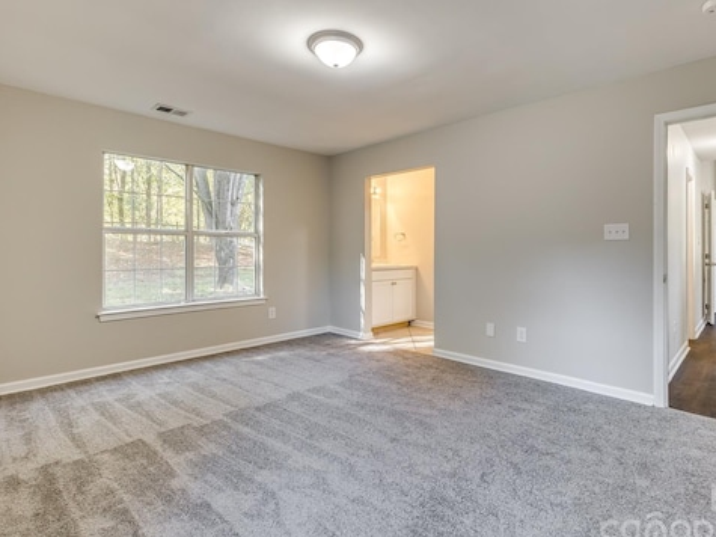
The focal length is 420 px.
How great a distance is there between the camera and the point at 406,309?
612 cm

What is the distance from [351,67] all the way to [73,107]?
2.52m

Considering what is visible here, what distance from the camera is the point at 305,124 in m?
4.23

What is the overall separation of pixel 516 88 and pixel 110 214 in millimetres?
3731

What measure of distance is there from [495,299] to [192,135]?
349cm

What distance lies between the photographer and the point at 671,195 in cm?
362

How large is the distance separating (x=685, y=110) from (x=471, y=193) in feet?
5.80

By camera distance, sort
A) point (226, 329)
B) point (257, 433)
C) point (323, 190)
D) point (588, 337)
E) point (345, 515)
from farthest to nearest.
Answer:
point (323, 190) → point (226, 329) → point (588, 337) → point (257, 433) → point (345, 515)

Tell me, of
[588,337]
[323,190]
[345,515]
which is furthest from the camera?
[323,190]

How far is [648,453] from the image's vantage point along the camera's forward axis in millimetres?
2227

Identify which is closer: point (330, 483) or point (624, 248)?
point (330, 483)

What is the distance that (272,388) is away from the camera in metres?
3.44

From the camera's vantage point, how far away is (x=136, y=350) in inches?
162

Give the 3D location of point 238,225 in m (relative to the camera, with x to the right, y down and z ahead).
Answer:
(-1.36, -0.51, 4.91)

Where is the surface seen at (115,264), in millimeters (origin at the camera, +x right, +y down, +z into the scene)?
(-2243, -46, 4035)

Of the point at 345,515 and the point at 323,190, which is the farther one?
the point at 323,190

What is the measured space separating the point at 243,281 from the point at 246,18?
125 inches

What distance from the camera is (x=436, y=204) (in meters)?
4.29

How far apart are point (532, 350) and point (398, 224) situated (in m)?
3.44

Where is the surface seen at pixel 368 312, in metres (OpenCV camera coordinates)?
(0.15, 0.56, 5.34)

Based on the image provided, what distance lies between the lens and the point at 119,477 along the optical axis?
7.13 ft

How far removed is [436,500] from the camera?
188 cm

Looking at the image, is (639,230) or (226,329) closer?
(639,230)
